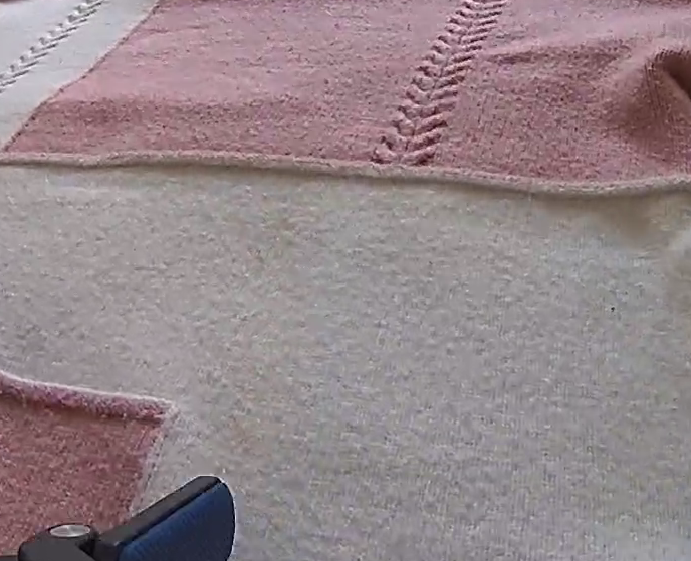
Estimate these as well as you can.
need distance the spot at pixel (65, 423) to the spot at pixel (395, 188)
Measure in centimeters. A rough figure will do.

12 centimeters.

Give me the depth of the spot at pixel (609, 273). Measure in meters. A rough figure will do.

0.20 meters.

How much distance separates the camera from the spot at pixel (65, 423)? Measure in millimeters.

188 millimeters.

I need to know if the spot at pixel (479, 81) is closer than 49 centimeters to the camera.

Yes.

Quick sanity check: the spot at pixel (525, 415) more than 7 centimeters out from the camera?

Yes.

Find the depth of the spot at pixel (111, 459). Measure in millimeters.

177 millimeters.

